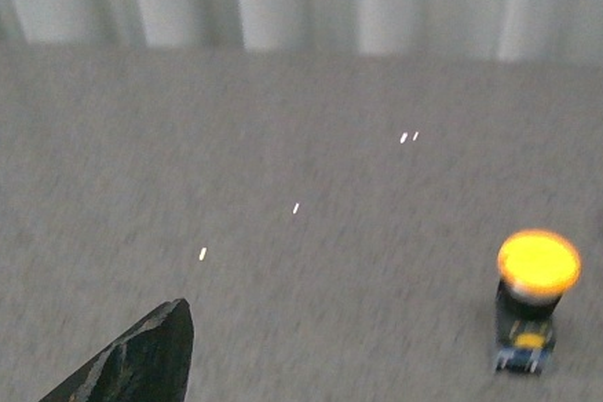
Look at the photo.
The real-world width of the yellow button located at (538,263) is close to four centimetres.
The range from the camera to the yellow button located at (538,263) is twenty-six centimetres.
